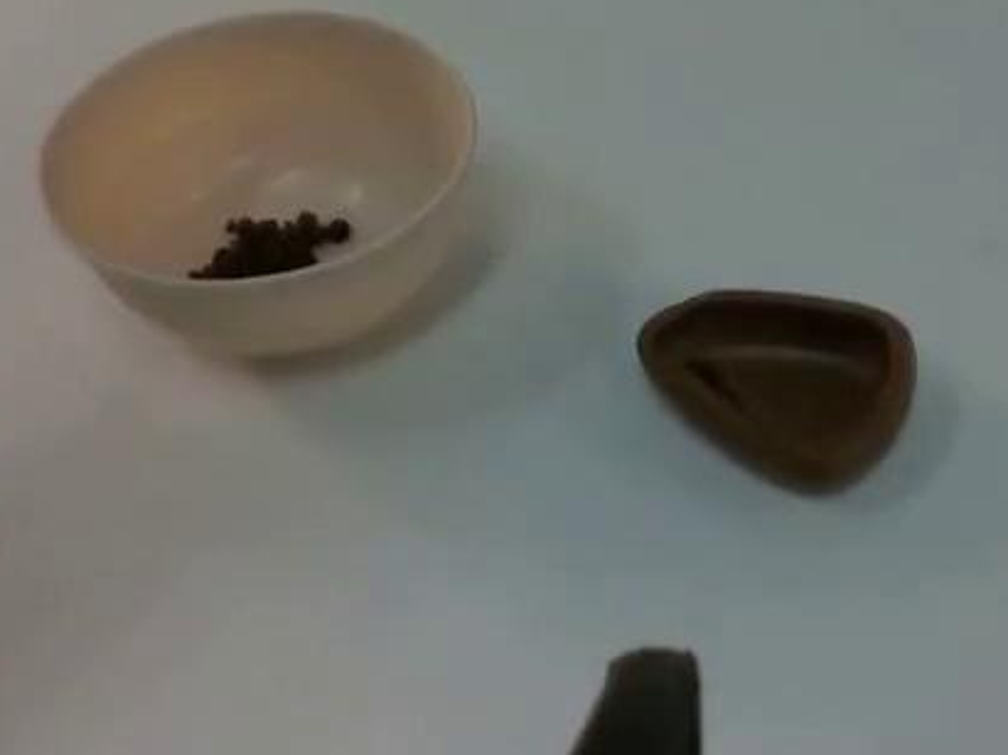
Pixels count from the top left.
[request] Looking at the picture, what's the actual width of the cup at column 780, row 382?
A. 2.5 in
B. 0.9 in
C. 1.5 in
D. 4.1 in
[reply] A
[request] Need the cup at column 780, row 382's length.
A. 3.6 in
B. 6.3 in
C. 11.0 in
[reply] A
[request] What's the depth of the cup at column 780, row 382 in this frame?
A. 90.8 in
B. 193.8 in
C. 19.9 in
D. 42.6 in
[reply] C
